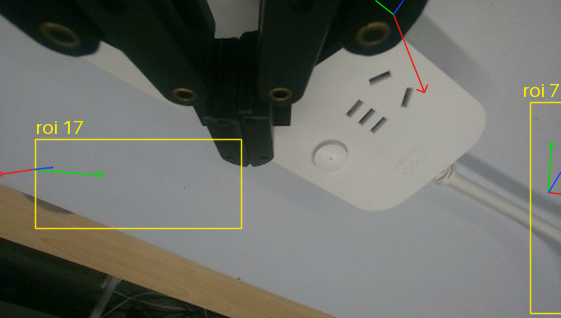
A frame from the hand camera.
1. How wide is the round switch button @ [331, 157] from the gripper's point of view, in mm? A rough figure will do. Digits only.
14
